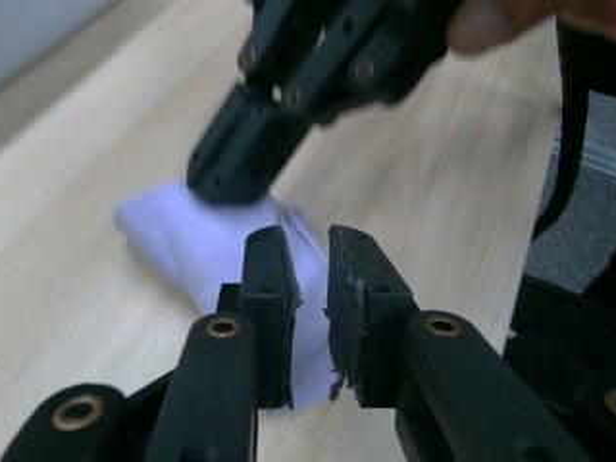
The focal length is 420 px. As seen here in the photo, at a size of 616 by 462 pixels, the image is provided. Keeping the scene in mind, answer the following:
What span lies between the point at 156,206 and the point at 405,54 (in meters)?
0.090

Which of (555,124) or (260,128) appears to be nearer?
(260,128)

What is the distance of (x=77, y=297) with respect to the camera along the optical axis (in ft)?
0.501

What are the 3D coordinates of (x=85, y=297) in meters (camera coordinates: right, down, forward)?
(-0.085, 0.026, 0.153)

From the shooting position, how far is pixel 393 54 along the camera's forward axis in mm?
105

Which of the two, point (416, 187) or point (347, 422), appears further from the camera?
point (416, 187)

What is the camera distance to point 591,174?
1207 millimetres

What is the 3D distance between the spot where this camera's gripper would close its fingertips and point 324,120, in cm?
4.3

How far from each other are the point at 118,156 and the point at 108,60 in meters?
0.073

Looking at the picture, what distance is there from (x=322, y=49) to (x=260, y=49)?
2.4 centimetres

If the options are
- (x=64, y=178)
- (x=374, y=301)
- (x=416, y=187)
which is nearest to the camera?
(x=374, y=301)

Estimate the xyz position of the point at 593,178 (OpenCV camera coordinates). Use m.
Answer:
(0.775, -0.144, 1.199)

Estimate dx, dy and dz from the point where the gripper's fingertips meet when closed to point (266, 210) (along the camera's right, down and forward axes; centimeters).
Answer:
(-1.4, -1.4, 2.6)

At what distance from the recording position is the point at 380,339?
0.071 m

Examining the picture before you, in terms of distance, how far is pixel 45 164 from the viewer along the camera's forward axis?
182 millimetres

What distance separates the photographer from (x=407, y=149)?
21.8 centimetres

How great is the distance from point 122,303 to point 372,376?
115 millimetres

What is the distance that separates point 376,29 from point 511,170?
0.141 meters

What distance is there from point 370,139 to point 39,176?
0.523 feet

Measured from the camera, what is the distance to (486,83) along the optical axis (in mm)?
255

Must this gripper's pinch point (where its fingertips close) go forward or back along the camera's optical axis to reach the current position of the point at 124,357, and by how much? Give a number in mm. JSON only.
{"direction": "forward", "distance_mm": 30}

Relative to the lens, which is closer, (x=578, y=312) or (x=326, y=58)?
(x=326, y=58)

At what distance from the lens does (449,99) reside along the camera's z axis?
243mm

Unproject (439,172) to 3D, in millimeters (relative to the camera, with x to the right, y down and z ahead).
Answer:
(65, -29, 212)

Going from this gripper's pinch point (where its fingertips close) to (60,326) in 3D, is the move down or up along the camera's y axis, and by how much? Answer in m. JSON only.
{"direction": "down", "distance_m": 0.028}

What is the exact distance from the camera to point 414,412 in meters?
0.069

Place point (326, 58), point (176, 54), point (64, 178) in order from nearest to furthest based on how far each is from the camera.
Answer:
point (326, 58) → point (64, 178) → point (176, 54)
